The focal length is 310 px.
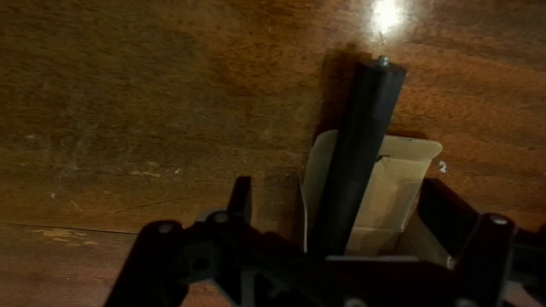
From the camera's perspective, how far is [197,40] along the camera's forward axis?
17.0cm

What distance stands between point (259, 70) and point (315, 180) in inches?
3.28

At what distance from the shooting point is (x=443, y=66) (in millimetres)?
187

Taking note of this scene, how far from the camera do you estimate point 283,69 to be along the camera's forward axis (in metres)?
0.181

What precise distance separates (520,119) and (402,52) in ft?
0.326

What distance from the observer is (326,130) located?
0.203 metres

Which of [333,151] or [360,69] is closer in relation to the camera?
[360,69]

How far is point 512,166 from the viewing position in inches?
8.95

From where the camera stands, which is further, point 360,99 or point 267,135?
point 267,135

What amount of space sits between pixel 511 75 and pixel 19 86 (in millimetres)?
289

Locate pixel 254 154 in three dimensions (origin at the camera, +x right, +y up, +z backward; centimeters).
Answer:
(-1.4, 0.0, -20.9)

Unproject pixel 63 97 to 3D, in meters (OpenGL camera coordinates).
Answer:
(-0.123, 0.033, -0.181)

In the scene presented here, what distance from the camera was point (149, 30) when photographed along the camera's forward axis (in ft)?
0.546

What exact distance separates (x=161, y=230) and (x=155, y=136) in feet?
0.350

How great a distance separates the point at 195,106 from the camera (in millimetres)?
189

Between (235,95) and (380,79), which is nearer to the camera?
(380,79)

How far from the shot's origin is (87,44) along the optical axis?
16.8cm
